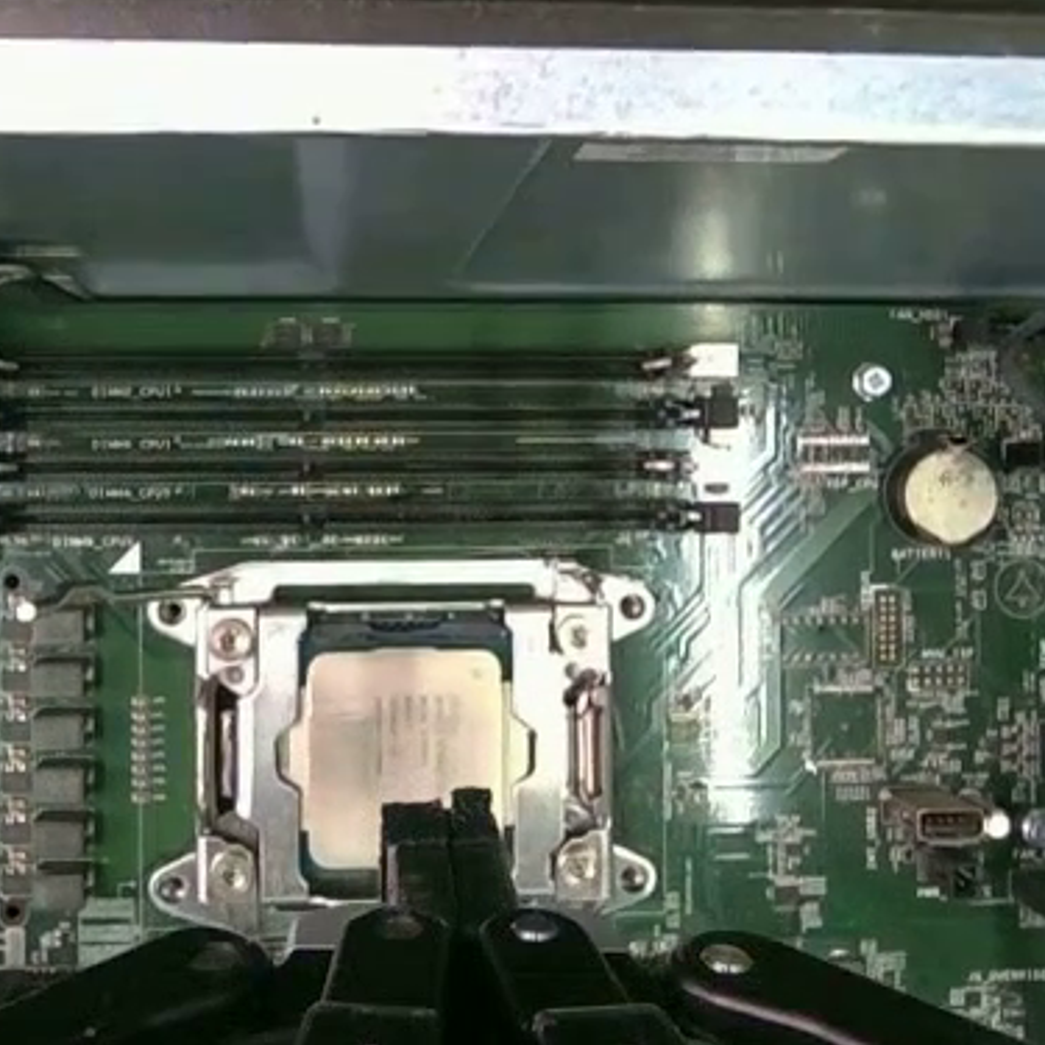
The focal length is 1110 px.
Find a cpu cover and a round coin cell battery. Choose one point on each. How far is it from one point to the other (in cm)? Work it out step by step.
Cpu cover: at (238, 672), depth ≈ 22.1 cm
Round coin cell battery: at (943, 486), depth ≈ 22.7 cm
Gap across the image ≈ 14.9 cm
Depth gap = 22.7 − 22.1 = 0.6 cm
Total distance = √(gap across the image² + depth gap²) = √(14.9² + 0.6²) = 14.9 cm
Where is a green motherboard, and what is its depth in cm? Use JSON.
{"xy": [803, 656], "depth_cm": 23.0}
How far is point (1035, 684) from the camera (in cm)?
23.3
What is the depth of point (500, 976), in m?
0.102
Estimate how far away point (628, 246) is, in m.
0.179
